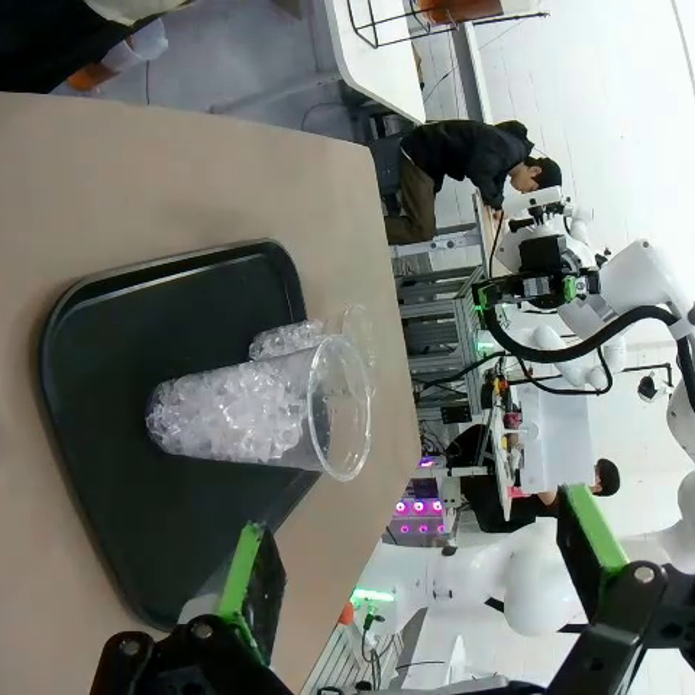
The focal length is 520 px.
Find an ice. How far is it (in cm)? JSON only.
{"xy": [243, 411], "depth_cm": 30.9}
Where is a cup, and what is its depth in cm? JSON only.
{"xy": [294, 411], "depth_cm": 29.3}
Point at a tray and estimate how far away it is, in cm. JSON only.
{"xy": [136, 326], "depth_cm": 34.3}
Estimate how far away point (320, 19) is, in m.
2.575
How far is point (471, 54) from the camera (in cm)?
289.6
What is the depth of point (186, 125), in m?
0.389
